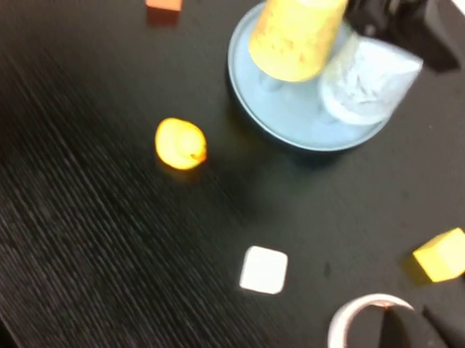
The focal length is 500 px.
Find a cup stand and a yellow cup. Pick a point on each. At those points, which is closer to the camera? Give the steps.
Cup stand: pixel (287, 115), depth: about 55.3 cm
Yellow cup: pixel (295, 33), depth: about 44.3 cm
Comparison: 44.3 < 55.3
Closer to the camera: yellow cup
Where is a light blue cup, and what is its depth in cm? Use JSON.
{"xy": [365, 78], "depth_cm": 44.4}
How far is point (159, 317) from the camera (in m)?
0.465
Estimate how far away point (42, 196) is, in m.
0.482
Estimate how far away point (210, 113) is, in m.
0.541
